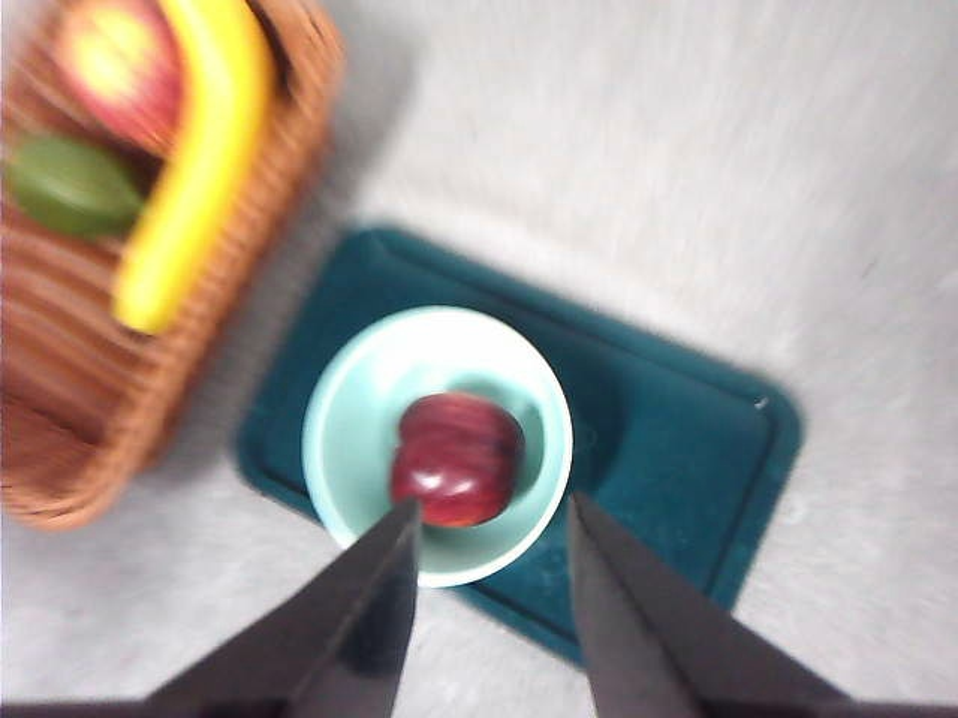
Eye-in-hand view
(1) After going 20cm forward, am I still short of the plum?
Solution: no
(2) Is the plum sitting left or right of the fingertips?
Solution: left
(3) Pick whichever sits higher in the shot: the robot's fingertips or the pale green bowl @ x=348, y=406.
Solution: the pale green bowl @ x=348, y=406
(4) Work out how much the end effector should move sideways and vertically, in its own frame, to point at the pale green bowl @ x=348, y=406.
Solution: left by 7.0cm, then down by 6.9cm
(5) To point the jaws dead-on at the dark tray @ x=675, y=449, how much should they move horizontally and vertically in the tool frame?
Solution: right by 9.1cm, then down by 9.1cm
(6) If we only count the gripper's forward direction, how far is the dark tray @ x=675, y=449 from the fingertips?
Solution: 19.0cm
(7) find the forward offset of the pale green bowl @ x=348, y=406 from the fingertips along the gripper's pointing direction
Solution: 19.3cm
